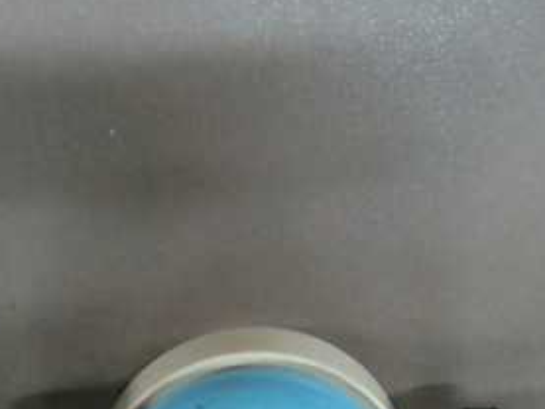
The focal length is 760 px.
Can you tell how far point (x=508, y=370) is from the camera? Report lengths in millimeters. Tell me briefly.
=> Measured from the camera, point (x=508, y=370) is 160 mm away.
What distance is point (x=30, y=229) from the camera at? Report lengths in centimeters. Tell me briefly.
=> The distance from the camera to point (x=30, y=229) is 15 cm.
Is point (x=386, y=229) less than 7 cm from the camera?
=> no
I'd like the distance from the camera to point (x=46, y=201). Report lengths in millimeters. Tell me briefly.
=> The range from the camera to point (x=46, y=201) is 147 mm.
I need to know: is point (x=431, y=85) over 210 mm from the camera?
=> no
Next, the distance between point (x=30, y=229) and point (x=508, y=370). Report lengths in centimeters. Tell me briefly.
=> Point (x=30, y=229) and point (x=508, y=370) are 10 cm apart.
